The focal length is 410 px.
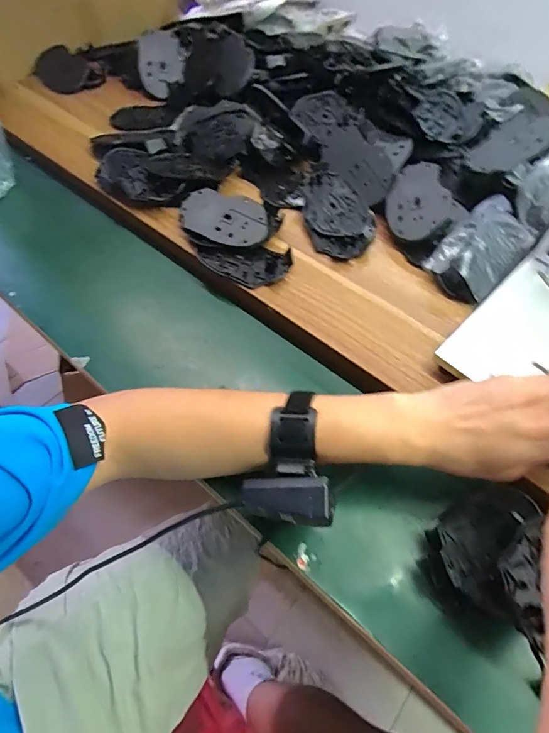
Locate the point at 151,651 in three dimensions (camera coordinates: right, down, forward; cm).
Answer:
(-12.9, 29.8, 42.5)

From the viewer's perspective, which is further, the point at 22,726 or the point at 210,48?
the point at 210,48

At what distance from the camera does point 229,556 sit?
45.9 cm

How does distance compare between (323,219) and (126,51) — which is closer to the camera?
(323,219)

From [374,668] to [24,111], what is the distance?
1.226 m

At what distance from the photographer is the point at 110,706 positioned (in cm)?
38.8

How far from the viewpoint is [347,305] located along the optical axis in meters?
0.450

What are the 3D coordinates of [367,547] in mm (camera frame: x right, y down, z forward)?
(80, 155, 346)

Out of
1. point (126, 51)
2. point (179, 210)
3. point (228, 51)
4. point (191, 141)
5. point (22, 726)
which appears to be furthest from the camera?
point (126, 51)

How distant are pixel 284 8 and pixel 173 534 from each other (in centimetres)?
98.7

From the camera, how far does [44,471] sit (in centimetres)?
26.9

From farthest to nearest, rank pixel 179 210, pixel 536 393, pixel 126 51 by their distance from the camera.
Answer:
pixel 126 51, pixel 179 210, pixel 536 393

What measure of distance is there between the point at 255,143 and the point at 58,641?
24.69 inches

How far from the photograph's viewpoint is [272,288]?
46.0 centimetres

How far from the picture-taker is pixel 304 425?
30.9 centimetres

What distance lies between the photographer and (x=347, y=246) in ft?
1.622

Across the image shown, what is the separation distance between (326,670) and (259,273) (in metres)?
0.894

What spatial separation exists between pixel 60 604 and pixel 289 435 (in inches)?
12.89

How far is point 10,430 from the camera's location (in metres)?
0.264

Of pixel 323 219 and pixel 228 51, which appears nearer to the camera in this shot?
pixel 323 219

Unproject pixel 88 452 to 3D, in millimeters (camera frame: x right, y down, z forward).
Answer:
(-135, 62, 294)

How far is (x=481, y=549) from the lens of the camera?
12.70 inches

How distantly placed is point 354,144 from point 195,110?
0.249m
